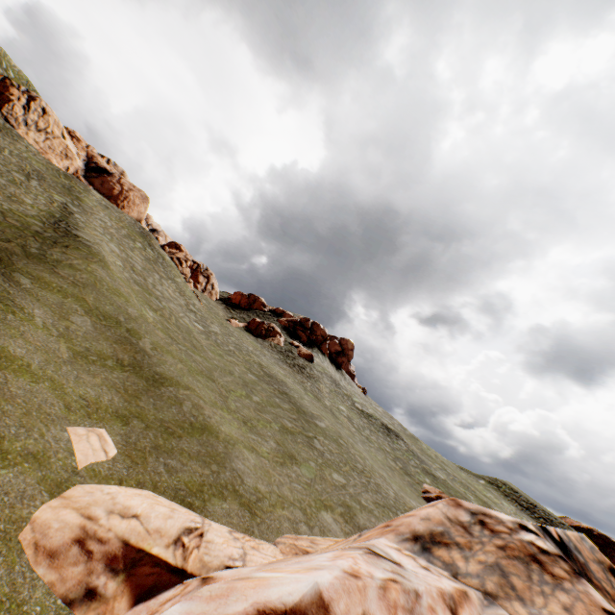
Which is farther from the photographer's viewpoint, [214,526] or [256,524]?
[256,524]

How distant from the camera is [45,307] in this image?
12.6 meters

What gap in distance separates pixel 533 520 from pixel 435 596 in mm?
63759

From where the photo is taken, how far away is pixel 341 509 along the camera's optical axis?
15.0m

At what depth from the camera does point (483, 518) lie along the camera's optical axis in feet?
24.8

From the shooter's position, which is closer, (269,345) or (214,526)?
(214,526)

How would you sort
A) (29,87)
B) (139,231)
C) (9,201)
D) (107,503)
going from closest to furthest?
(107,503) → (9,201) → (139,231) → (29,87)

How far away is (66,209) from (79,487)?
2733 cm

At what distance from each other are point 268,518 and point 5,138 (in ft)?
140

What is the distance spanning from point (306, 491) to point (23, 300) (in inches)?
569

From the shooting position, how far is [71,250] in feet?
61.0

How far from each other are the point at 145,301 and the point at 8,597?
19580 millimetres

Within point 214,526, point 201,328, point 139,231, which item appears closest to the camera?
point 214,526

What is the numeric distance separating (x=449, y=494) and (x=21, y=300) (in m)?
40.3

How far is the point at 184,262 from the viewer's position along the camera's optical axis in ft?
150

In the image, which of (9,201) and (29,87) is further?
(29,87)

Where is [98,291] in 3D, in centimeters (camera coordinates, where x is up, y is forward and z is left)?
(86, 1662, 1130)

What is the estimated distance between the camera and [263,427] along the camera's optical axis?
18.6 m

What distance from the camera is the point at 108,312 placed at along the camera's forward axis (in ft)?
52.5

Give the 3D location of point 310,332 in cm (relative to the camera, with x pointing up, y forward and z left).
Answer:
(-485, 5856, -64)

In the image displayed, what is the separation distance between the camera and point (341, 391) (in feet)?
148

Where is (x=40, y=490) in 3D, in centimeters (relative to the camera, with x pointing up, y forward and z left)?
(-401, 674, 584)

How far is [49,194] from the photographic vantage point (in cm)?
2655
